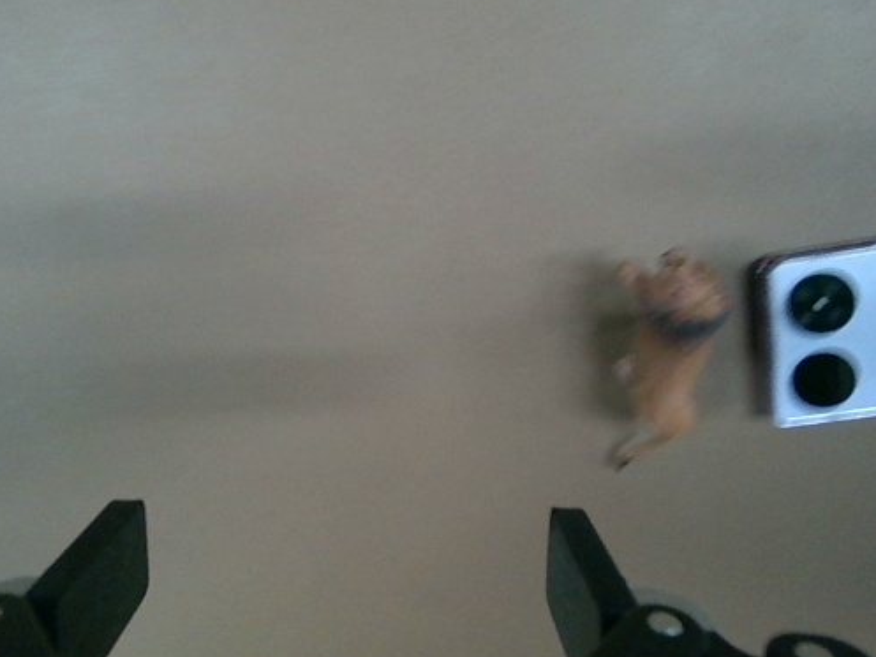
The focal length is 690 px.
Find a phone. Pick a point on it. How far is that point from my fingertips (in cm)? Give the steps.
Where the fingertips would meet: at (348, 547), depth ~ 16.4 cm
Phone: at (841, 312), depth ~ 31.9 cm
Ahead = object depth - fingertip depth = 31.9 - 16.4 = 15.5 cm
Right of the fingertips ~ 22.3 cm
Down from the fingertips ~ -5.1 cm
Straight-line distance = sqrt(ahead**2 + right**2 + down**2) = sqrt(15.5**2 + 22.3**2 + (-5.1)**2) = 27.6 cm
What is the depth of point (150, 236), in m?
0.361
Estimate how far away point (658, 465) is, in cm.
36.6
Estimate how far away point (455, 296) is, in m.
0.353
